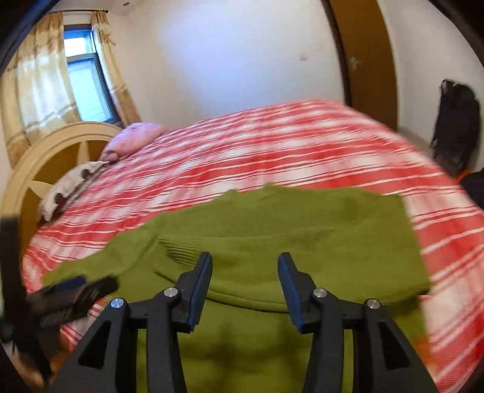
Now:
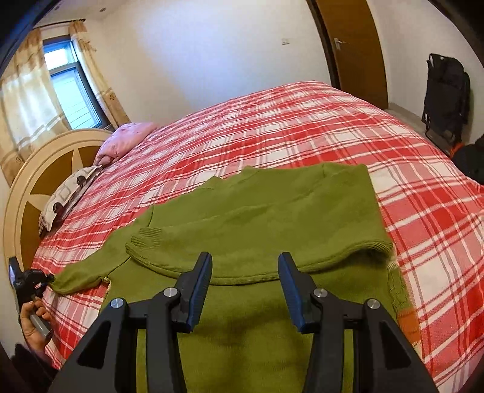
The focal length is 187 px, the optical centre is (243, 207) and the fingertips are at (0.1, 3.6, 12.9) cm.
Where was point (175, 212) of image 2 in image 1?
[190, 223]
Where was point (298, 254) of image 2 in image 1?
[321, 284]
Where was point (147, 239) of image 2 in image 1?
[158, 249]
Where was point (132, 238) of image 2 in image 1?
[139, 245]
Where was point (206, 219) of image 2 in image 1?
[226, 235]
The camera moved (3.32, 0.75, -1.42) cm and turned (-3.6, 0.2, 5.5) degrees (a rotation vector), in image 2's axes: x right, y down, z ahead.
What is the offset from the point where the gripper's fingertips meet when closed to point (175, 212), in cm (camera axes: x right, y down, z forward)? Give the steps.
Same point in image 1: (190, 223)
Lens distortion: too large to triangulate
Depth by eye ~ 32.3 cm
Right of the camera ~ -12.4 cm
Down from the camera ~ 0.9 cm
From the fingertips = (right, down, depth) - fingertips = (-12.4, 0.9, 32.3) - (0.1, 3.6, 12.9) = (-12.5, -2.7, 19.4) cm
Between the fingers? no
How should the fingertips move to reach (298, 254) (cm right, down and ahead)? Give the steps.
Same point in image 1: (321, 284)
Lens distortion: too large to triangulate
Depth by eye ~ 17.6 cm
Right of the camera ~ 5.4 cm
Down from the camera ~ 4.6 cm
From the fingertips = (right, down, depth) - fingertips = (5.4, 4.6, 17.6) - (0.1, 3.6, 12.9) = (5.3, 1.0, 4.7) cm
Between the fingers? no
